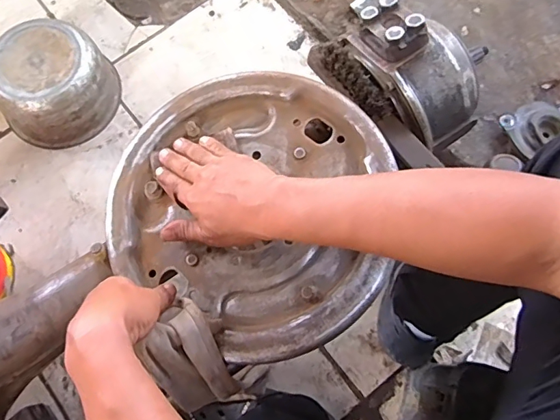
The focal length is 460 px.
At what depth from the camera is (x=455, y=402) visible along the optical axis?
1.863 ft

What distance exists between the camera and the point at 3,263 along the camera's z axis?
2.525 feet

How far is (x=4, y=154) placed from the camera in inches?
34.01

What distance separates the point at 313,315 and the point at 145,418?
0.178m

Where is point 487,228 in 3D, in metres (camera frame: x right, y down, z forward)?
(0.133, 0.012, 0.306)

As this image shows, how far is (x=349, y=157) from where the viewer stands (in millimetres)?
480

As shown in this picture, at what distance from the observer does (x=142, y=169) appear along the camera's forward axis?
0.497m

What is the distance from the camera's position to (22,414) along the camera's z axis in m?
0.594

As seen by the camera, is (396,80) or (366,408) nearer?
(396,80)

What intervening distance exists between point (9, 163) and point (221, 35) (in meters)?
0.497

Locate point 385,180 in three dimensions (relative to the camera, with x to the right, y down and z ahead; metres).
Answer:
(0.077, -0.022, 0.348)

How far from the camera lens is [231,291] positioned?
0.456 meters

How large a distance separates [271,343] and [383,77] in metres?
0.304

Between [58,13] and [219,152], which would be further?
[58,13]

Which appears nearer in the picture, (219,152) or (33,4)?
(219,152)

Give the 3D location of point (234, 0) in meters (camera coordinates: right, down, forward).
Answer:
(-0.099, -0.449, 0.982)

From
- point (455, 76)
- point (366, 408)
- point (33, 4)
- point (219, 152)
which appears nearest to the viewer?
point (219, 152)

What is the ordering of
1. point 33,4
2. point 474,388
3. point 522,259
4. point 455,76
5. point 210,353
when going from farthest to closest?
point 33,4, point 474,388, point 455,76, point 210,353, point 522,259

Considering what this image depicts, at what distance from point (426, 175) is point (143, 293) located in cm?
25.1

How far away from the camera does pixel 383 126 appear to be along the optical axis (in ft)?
1.698

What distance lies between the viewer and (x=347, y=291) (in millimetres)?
430

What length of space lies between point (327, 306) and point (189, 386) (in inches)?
5.84

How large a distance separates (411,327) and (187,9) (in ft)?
2.545
